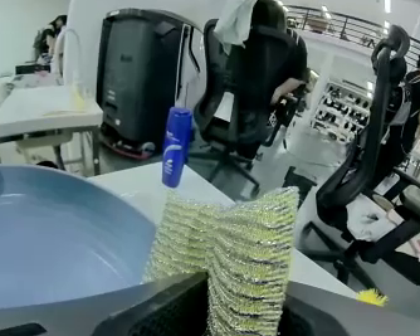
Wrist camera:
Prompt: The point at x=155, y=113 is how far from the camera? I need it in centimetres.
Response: About 134.8 centimetres.

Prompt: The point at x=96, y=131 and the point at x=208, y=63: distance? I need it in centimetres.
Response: The distance is about 72.4 centimetres.

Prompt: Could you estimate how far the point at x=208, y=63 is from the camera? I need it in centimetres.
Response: The camera is 106.0 centimetres from the point at x=208, y=63.

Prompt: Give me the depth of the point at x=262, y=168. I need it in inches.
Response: I'd say 72.9 inches.

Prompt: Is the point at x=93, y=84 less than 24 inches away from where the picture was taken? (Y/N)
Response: N

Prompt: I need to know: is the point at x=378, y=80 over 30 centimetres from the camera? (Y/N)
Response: Y

